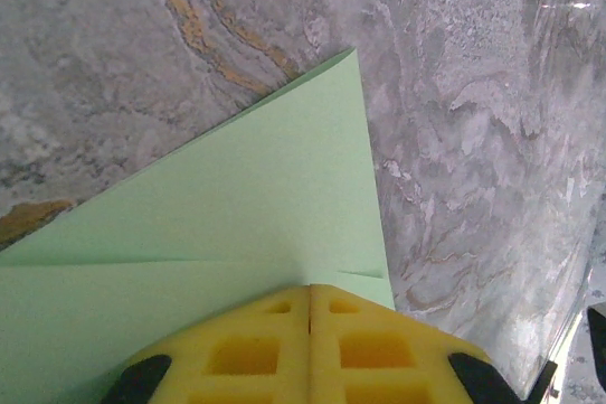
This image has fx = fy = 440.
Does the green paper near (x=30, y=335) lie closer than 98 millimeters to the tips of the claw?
yes
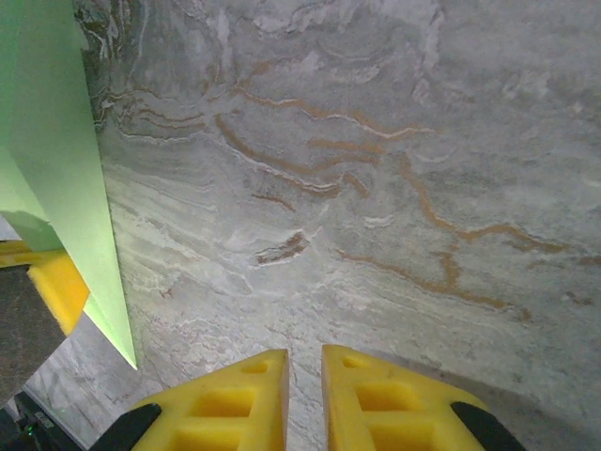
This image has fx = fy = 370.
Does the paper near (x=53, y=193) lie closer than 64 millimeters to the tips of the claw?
no
